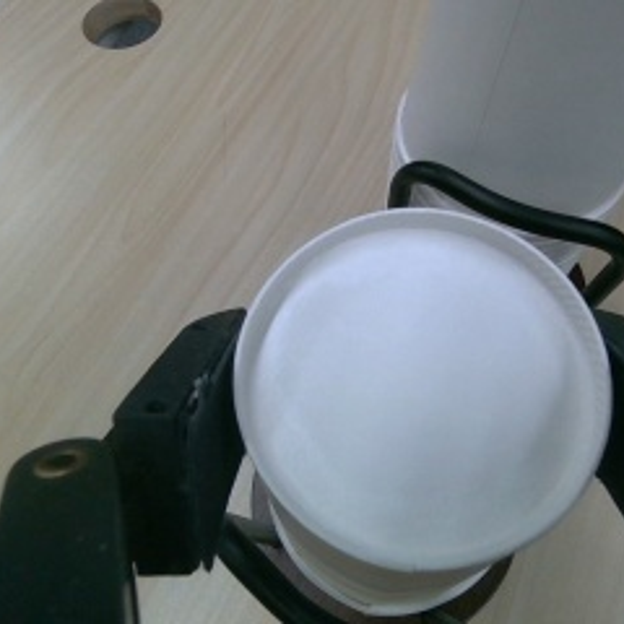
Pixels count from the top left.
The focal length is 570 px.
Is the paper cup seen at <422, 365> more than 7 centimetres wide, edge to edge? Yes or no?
no
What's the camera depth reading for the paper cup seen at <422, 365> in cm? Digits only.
8.2
